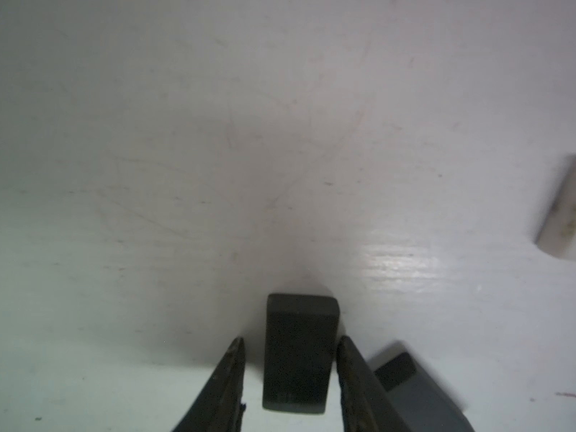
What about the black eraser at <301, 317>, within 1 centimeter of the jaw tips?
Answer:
No.
